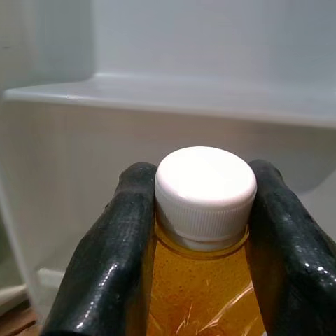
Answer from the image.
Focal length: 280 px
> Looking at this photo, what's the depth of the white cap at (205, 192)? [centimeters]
7.0 cm
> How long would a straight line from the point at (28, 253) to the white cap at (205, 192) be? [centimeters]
31.1 cm
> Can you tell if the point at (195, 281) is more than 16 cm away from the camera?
no
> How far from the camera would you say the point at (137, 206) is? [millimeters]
67 mm
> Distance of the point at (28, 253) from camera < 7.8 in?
no
